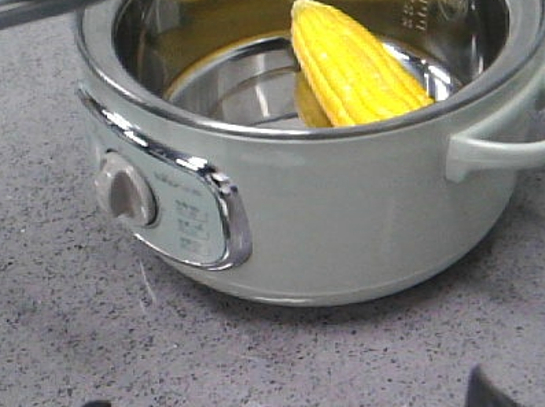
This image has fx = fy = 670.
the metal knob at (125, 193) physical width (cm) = 3.4
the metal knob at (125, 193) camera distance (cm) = 32.6
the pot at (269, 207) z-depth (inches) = 11.7
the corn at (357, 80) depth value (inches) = 14.3
